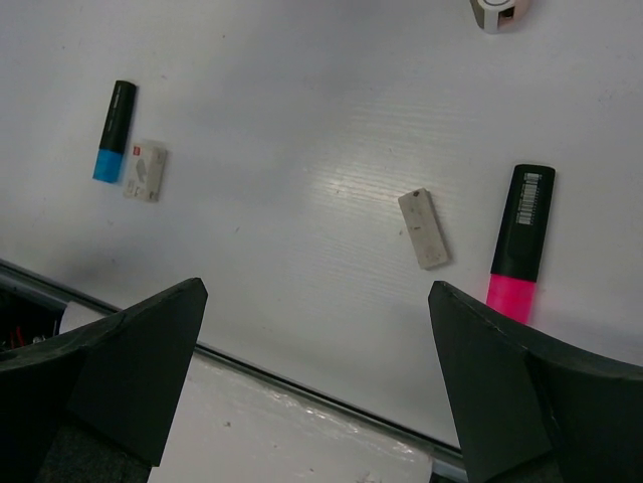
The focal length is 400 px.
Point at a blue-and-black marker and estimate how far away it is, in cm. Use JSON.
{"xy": [122, 106], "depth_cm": 39.6}
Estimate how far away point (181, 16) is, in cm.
38.1
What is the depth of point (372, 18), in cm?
30.2
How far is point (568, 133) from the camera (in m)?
0.248
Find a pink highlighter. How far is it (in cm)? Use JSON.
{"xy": [523, 228], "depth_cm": 24.5}
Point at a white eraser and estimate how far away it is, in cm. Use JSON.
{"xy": [148, 156], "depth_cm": 37.3}
